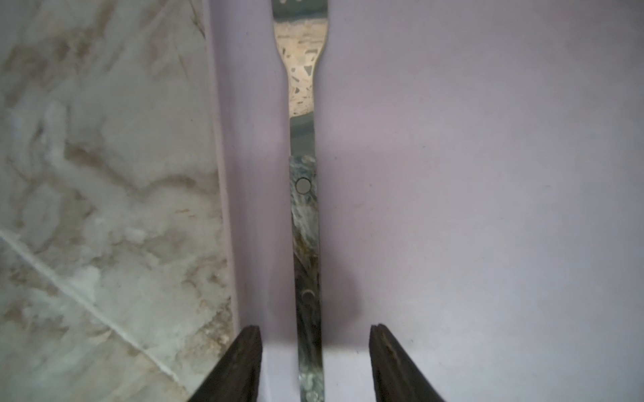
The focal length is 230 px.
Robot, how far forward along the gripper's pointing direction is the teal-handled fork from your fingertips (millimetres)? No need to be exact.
54 millimetres
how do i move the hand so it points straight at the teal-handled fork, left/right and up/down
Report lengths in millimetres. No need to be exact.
8 millimetres to the left, 110 millimetres up
